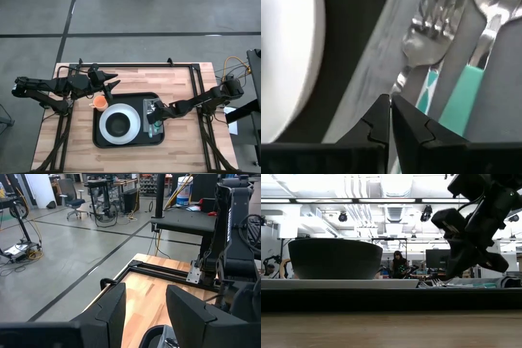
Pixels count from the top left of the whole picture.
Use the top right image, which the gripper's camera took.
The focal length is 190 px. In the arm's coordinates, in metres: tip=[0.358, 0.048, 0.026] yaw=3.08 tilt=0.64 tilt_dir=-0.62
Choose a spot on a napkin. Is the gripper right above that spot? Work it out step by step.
Napkin: at (519, 109)
Spot straight below the gripper: (410, 98)
Error right in the image ≈ 0.059 m
Error up in the image ≈ 0.001 m
Image right, in the arm's axes = (cos(yaw), sin(yaw)) = (cos(3.08), sin(3.08)) = (-0.998, 0.062)
Image up, in the arm's axes = (-sin(yaw), cos(yaw)) = (-0.062, -0.998)
Move = error right · image right + error up · image up = 0.059 · (-0.998, 0.062) + 0.001 · (-0.062, -0.998) = (-0.059, 0.003) m
New position = tip + move = (0.358, 0.048) + (-0.059, 0.003) = (0.299, 0.051) m
Distance to move = √((-0.059)² + 0.003²) = 0.059 m
Lined up (within 0.02 m)? 0.059 ≥ 0.02, so no
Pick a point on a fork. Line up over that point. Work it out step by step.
Fork: at (427, 34)
Spot straight below the gripper: (410, 98)
Error right in the image ≈ 0.011 m
Error up in the image ≈ 0.043 m
Image right, in the arm's axes = (cos(yaw), sin(yaw)) = (cos(3.08), sin(3.08)) = (-0.998, 0.062)
Image up, in the arm's axes = (-sin(yaw), cos(yaw)) = (-0.062, -0.998)
Move = error right · image right + error up · image up = 0.011 · (-0.998, 0.062) + 0.043 · (-0.062, -0.998) = (-0.014, -0.042) m
New position = tip + move = (0.358, 0.048) + (-0.014, -0.042) = (0.344, 0.006) m
Distance to move = √((-0.014)² + (-0.042)²) = 0.044 m
Lined up already (within 0.02 m)? 0.044 ≥ 0.02, so no
